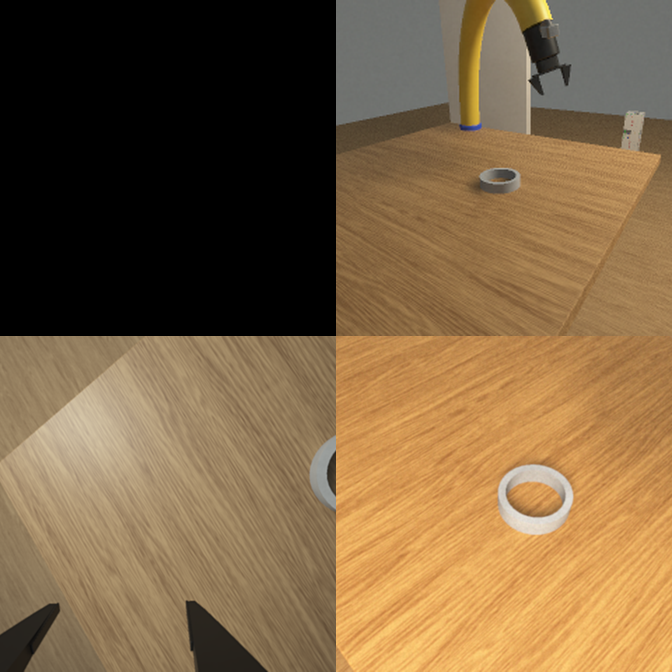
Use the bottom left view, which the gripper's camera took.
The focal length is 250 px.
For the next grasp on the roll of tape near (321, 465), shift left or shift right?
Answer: right
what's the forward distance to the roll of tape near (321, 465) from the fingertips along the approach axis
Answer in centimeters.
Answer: around 14.1 centimeters
